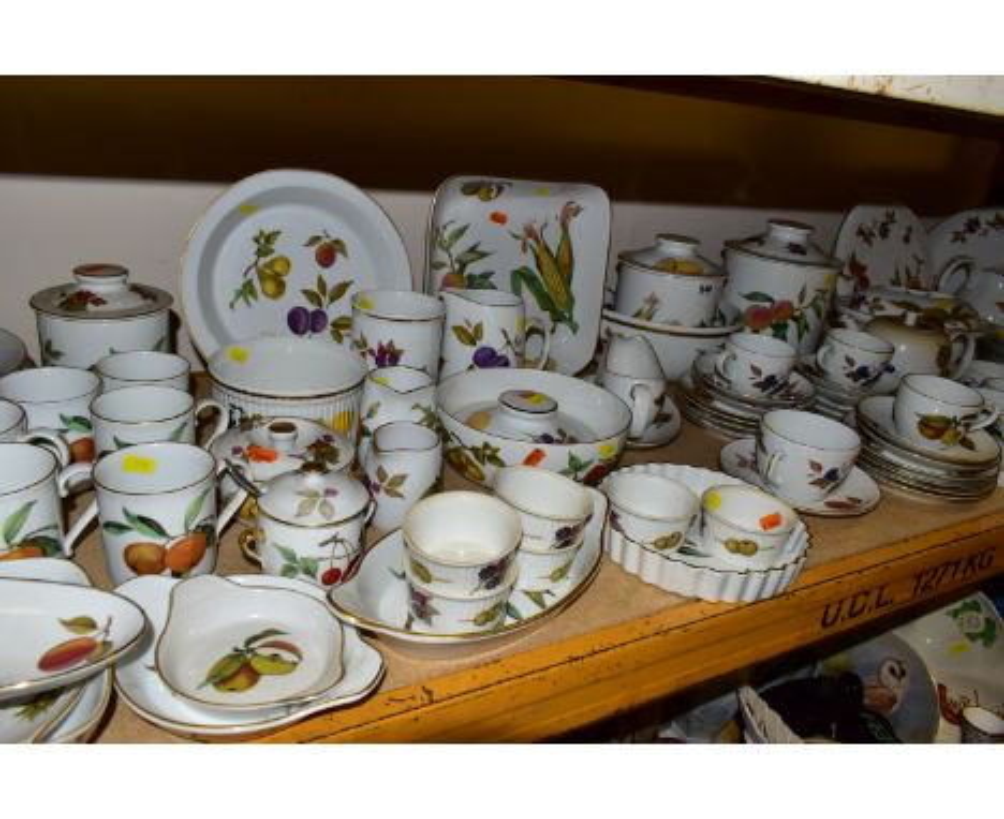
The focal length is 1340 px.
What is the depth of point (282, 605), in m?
1.04
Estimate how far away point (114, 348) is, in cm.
121.4
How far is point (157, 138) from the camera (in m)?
1.32
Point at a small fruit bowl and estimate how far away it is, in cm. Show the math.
Location: (247, 646)
Edges: (161, 637), (340, 654)
Size in pixels = sqrt((340 - 161)^2 + (654 - 637)^2) = 180 px
Real size: about 13.5 cm
Depth = focal length * real size / size in pixels = 1340 * 13.5 / 180 = 100.5 cm
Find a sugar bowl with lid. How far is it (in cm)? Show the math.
Location: (99, 316)
Edges: (37, 324), (170, 307)
Size in pixels = sqrt((170 - 37)^2 + (324 - 307)^2) = 134 px
Real size: about 12.1 cm
Depth = focal length * real size / size in pixels = 1340 * 12.1 / 134 = 121.0 cm
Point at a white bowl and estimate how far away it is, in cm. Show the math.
Location: (513, 449)
Edges: (440, 417), (627, 432)
Size in pixels = sqrt((627 - 440)^2 + (432 - 417)^2) = 188 px
Real size: about 17.2 cm
Depth = focal length * real size / size in pixels = 1340 * 17.2 / 188 = 122.6 cm
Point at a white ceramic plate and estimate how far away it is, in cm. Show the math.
Location: (391, 594)
Edges: (335, 612), (597, 571)
Size in pixels = sqrt((597 - 335)^2 + (612 - 571)^2) = 265 px
Real size: about 21.3 cm
Depth = focal length * real size / size in pixels = 1340 * 21.3 / 265 = 107.7 cm
